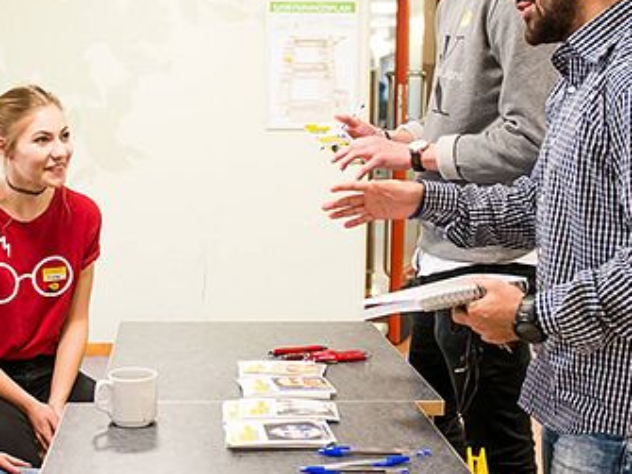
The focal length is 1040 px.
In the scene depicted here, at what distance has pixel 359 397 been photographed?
1.90 m

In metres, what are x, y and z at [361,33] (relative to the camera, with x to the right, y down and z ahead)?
(0.20, -0.94, 4.93)

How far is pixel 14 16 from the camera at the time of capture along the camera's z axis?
4741 millimetres

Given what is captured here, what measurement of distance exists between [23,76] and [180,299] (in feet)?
4.27

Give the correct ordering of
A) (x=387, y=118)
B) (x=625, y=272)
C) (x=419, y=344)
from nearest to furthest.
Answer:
(x=625, y=272) → (x=419, y=344) → (x=387, y=118)

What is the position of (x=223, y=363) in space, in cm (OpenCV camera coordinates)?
(-19, 26, 214)

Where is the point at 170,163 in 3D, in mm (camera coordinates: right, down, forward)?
(-694, -353, 4953)

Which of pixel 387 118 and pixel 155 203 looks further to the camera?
pixel 387 118

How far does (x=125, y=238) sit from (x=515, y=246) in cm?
315

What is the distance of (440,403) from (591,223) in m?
0.43

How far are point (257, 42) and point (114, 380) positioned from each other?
3.41 meters

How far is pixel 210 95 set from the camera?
493 cm

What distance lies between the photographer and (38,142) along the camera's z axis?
244 centimetres

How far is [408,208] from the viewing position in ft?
6.83

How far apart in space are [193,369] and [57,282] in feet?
1.96

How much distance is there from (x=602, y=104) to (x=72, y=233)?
1.41 meters

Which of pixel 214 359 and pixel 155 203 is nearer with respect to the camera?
pixel 214 359

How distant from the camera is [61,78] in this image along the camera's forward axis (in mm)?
4820

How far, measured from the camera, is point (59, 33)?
478 centimetres

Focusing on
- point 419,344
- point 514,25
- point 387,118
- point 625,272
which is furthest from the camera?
point 387,118

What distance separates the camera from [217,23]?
4872 mm

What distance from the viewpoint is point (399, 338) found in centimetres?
564

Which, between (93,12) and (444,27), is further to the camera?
(93,12)
